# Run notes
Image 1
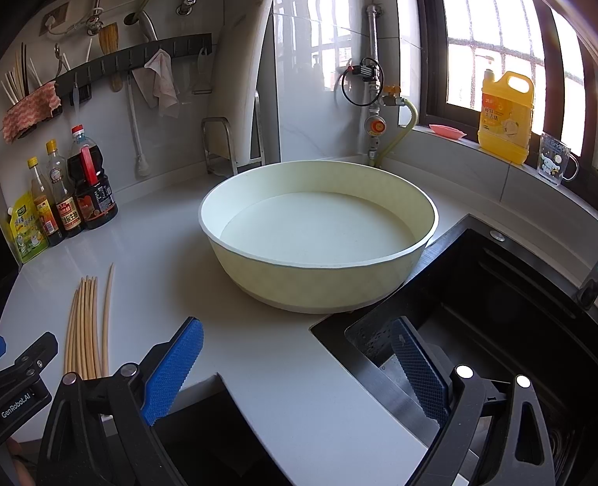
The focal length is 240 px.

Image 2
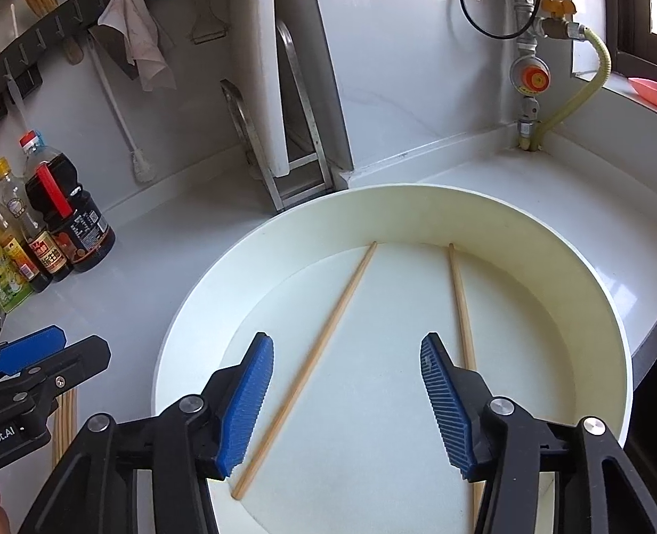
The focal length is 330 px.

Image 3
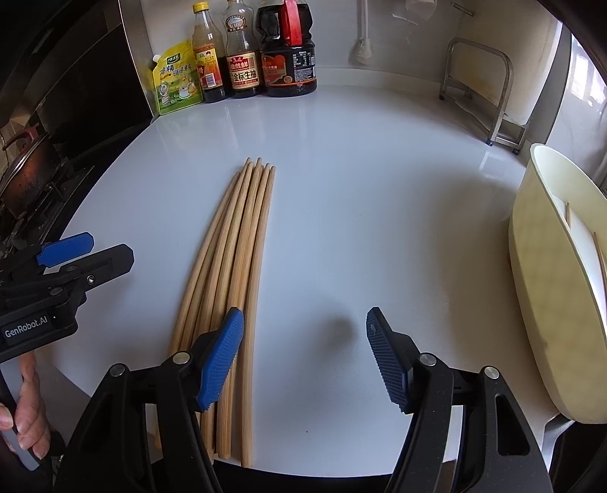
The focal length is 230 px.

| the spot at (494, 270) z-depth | 0.140 m |
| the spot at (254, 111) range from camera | 0.318 m |
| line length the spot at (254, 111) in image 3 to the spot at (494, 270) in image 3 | 0.384 m |
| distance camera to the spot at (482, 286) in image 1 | 0.373 m |
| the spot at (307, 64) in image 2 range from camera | 0.311 m |
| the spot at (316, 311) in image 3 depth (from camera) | 0.137 m |
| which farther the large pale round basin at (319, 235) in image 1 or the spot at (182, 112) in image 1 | the spot at (182, 112) in image 1 |
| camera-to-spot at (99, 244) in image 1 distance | 0.364 m |
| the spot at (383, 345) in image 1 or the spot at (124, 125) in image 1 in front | the spot at (383, 345) in image 1 |
